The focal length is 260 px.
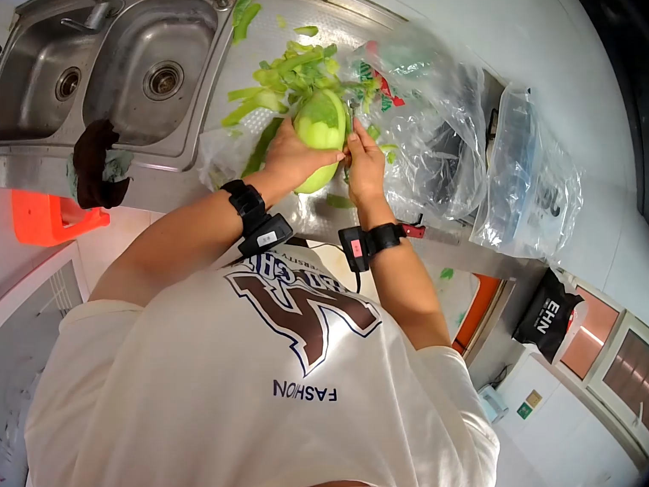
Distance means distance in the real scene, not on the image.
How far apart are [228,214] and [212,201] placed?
24 millimetres

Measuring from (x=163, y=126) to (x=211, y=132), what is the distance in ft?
0.731

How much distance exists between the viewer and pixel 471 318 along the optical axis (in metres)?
0.983

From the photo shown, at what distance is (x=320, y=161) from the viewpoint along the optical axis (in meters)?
0.366

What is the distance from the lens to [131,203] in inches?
15.67

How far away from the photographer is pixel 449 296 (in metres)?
1.082

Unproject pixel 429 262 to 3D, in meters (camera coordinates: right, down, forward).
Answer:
(0.523, 0.090, 1.230)

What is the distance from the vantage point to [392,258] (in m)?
0.377

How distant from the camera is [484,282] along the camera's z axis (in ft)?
3.093

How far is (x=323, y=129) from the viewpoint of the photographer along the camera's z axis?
1.213ft

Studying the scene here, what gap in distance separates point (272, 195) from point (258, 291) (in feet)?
0.460

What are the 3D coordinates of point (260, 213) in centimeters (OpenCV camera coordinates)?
(-8.0, -3.8, 31.9)

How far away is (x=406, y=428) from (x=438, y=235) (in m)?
1.192

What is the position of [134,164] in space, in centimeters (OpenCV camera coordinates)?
(-34.9, -15.2, 37.6)

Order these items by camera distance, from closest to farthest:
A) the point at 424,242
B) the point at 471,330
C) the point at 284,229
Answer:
the point at 284,229 → the point at 471,330 → the point at 424,242

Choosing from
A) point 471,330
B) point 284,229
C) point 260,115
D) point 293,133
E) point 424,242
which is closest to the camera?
point 284,229

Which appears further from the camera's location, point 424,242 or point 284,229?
point 424,242

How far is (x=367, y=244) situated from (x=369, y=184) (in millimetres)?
92

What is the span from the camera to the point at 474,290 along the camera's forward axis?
0.945 metres

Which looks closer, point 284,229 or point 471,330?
point 284,229

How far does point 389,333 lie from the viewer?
257 millimetres

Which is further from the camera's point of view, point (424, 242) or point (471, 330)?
point (424, 242)

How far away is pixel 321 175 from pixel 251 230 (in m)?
0.156
